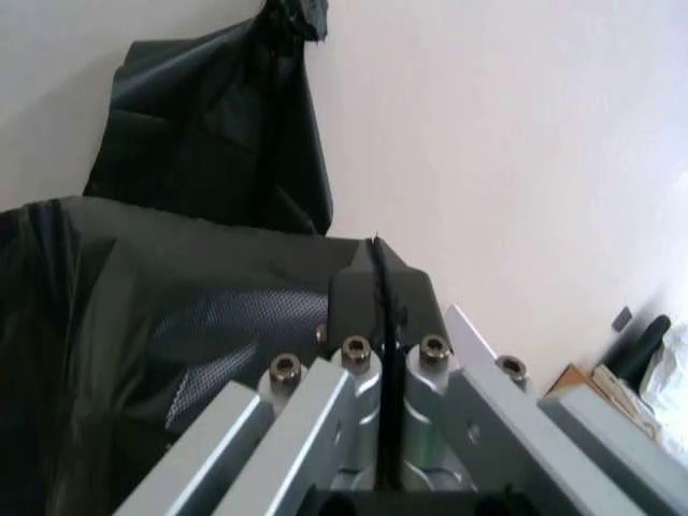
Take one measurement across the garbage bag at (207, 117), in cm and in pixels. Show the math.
Actual size ≈ 21.4 cm
Edge pixels: (109, 117), (314, 117)
Size in the image = 314 − 109 = 205 px
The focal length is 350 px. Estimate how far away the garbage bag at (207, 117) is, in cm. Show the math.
Depth = focal length × actual size / size in the image = 350 × 21.4 / 205 = 36.5 cm
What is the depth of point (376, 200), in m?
0.599
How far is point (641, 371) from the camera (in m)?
1.597
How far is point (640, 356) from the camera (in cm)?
159.6
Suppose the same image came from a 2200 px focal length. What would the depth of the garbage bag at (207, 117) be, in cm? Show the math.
Depth = focal length × actual size / size in the image = 2200 × 21.4 / 205 = 229.7 cm
